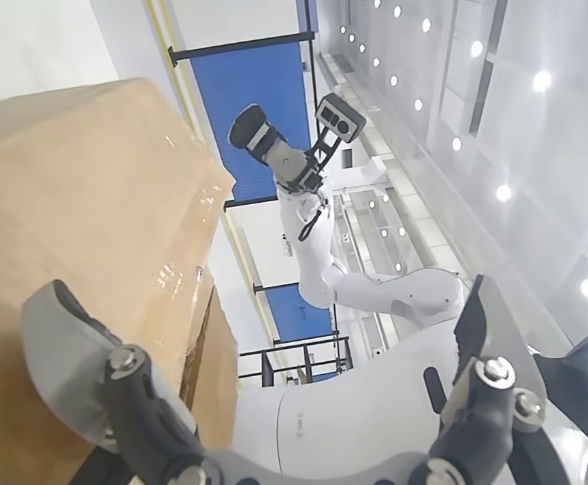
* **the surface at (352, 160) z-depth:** 22.2 feet
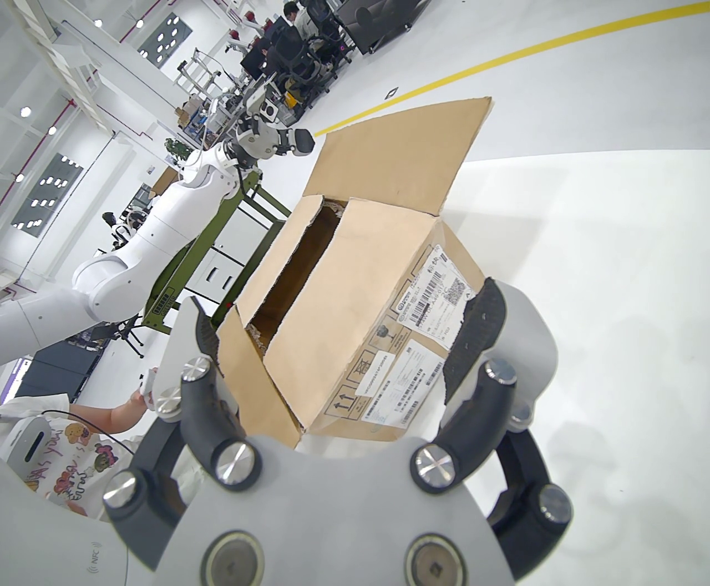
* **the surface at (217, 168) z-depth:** 1.6 feet
